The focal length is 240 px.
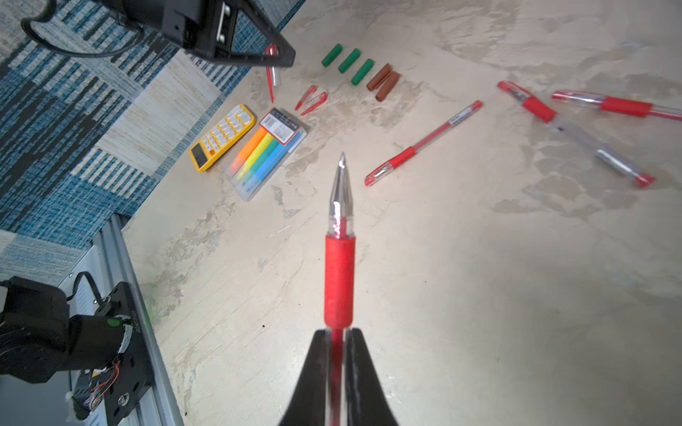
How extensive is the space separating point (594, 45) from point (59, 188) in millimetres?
862

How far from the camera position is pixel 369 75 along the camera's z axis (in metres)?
0.375

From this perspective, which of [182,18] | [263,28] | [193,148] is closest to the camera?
[182,18]

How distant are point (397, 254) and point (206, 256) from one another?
0.287 m

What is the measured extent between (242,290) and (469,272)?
0.261m

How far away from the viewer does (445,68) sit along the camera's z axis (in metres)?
0.317

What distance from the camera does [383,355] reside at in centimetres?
21.5

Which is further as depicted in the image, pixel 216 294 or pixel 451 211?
pixel 216 294

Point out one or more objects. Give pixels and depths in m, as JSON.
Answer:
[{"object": "uncapped red-grip pen", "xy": [340, 280], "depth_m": 0.080}]

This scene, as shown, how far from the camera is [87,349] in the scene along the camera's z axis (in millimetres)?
309

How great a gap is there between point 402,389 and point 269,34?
33.1 centimetres

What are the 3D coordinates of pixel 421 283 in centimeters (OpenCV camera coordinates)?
(7.9, 6.4, 22.5)

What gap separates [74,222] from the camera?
51.7 centimetres

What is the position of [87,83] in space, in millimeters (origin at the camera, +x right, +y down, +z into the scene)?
(-463, -221, 445)

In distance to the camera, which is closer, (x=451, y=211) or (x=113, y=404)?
(x=451, y=211)

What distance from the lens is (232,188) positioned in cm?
40.5

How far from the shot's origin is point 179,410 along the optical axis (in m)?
0.279

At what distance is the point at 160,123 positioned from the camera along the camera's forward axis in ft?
1.780
